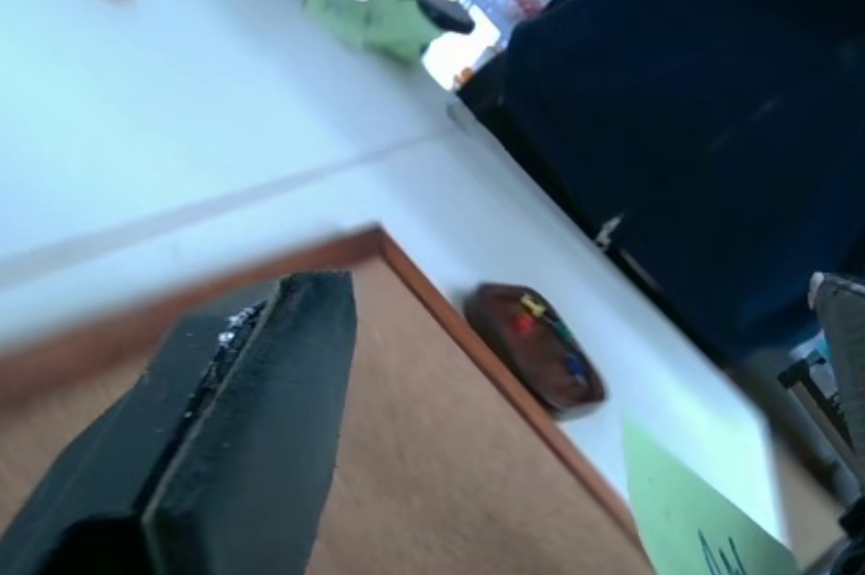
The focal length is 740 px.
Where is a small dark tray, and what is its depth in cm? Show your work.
Pixel: (535, 345)
Edges: (482, 283), (590, 405)
Span in the image = sqrt((590 - 482)**2 + (405 - 283)**2) = 163 px
Actual span ~ 9.5 cm
Distance = focal length * actual span / span in the image = 740 * 9.5 / 163 = 43.1 cm
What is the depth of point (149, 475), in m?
0.058
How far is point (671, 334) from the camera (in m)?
0.776
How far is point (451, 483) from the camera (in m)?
0.289
